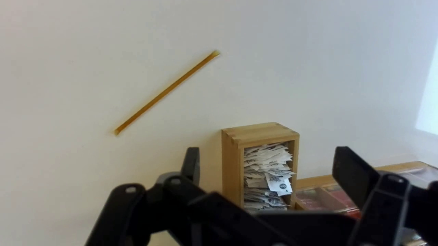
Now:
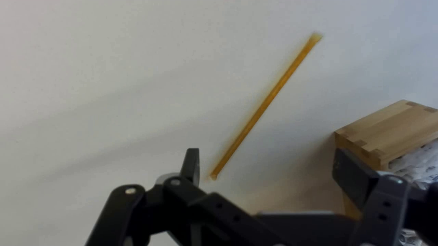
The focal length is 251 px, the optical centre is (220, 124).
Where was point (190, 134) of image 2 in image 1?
[107, 91]
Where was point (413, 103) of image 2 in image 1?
[278, 123]
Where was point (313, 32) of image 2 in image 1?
[215, 50]
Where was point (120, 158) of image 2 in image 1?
[43, 90]
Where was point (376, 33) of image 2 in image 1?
[258, 66]
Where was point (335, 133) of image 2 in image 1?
[221, 130]
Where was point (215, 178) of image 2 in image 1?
[117, 134]
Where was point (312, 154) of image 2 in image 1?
[201, 142]
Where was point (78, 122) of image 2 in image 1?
[19, 48]
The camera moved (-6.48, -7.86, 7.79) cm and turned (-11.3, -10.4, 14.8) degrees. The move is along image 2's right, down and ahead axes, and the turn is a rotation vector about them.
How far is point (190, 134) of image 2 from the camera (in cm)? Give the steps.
In image 1: (107, 91)
Lens distortion: small
Without the rotation = (107, 91) rotated by (11.3, 10.4, -14.8) degrees = (144, 67)
Disparity in y = 67 − 134 = -67 px
Pixels from centre = 67 − 124 = -57 px
Depth = (focal length × move down − pixels from centre × move ahead) ÷ disparity = (251 × (-7.86) − (-57) × 7.79) ÷ (-67) = (-1972.86 − (-444.03)) ÷ (-67) = -1528.83 ÷ (-67) = 22.8 cm
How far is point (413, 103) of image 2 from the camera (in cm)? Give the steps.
In image 1: (278, 123)
Lens distortion: small
Without the rotation = (278, 123) rotated by (11.3, 10.4, -14.8) degrees = (321, 49)
Disparity in x = 321 − 413 = -92 px
Pixels from centre = 321 − 220 = 101 px
Depth = (focal length × move right − pixels from centre × move ahead) ÷ disparity = (251 × (-6.48) − 101 × 7.79) ÷ (-92) = (-1626.48 − 786.79) ÷ (-92) = -2413.27 ÷ (-92) = 26.2 cm
